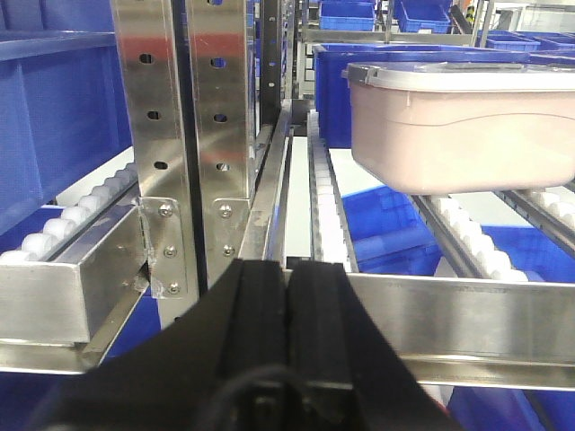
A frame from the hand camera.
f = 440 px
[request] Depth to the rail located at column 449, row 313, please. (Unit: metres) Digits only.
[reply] 0.336
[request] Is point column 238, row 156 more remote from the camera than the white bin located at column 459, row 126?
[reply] nope
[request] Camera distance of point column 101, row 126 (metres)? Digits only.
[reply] 0.592
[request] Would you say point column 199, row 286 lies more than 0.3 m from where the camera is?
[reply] yep
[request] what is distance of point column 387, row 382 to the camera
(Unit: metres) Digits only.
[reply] 0.070
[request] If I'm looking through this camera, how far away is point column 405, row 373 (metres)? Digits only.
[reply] 0.074
